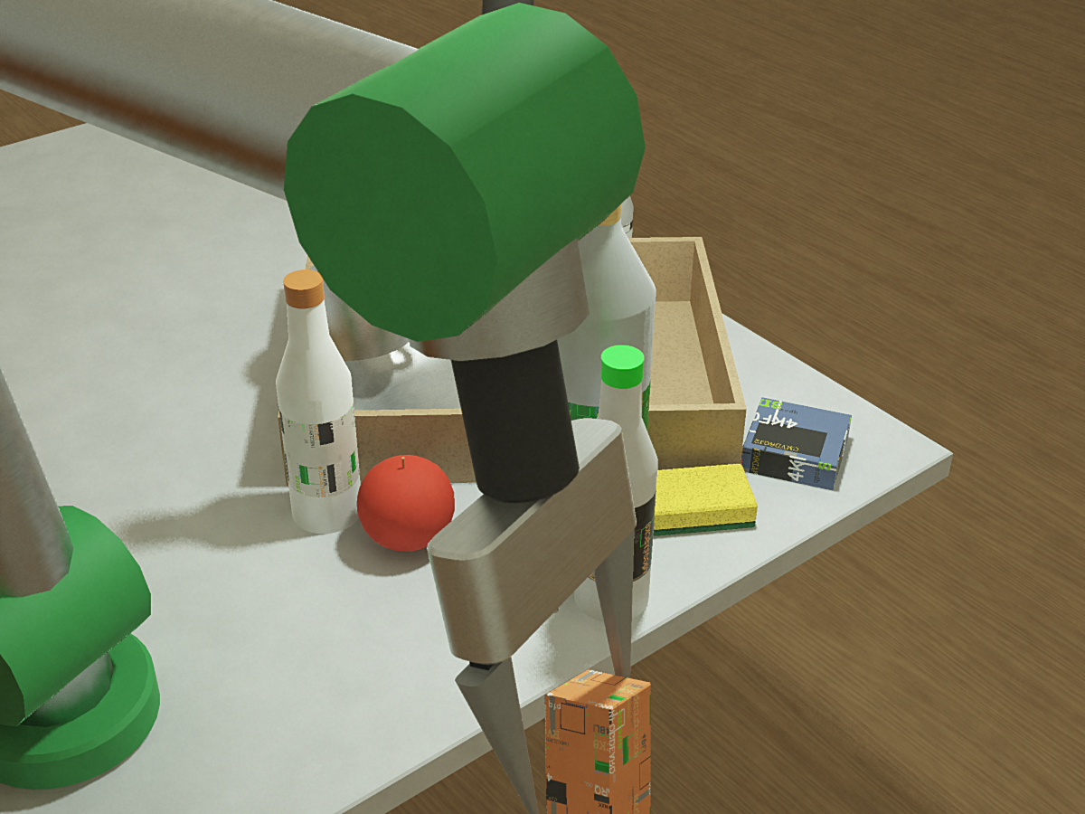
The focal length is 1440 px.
The camera's distance to the box @ (796,443) comes out to 1.28 meters.
Straight-line distance, the spot at pixel (680,173) to the sponge @ (703,500): 2.14 meters.
Straight-line distance, the bottle @ (316,413) to the box @ (796,443): 0.42 meters.
